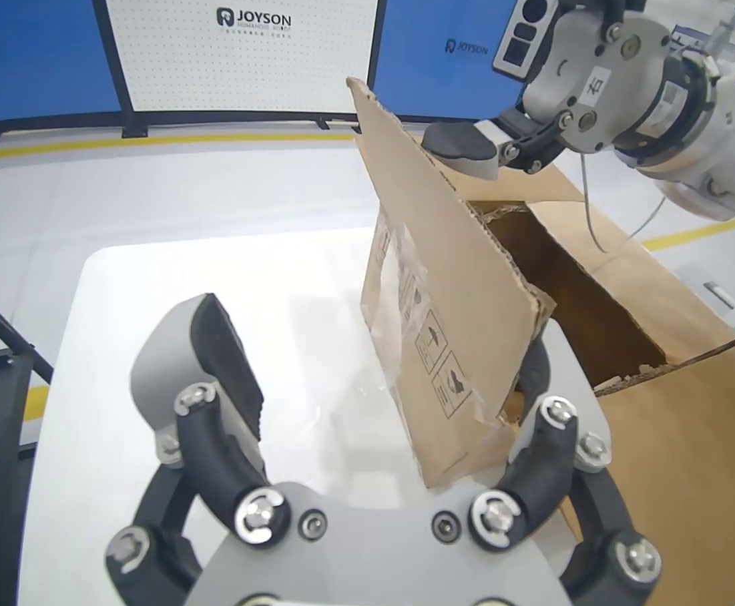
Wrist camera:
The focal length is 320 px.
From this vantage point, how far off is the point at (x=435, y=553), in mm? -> Somewhere near 56 mm.
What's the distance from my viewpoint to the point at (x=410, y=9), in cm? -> Approximately 197.4 cm.
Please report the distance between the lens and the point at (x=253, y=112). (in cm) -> Roughly 207.5 cm from the viewpoint.
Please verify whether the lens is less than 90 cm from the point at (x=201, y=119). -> Nope.
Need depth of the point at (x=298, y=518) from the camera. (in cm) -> Approximately 5.9 cm.
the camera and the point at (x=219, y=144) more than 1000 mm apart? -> Yep.
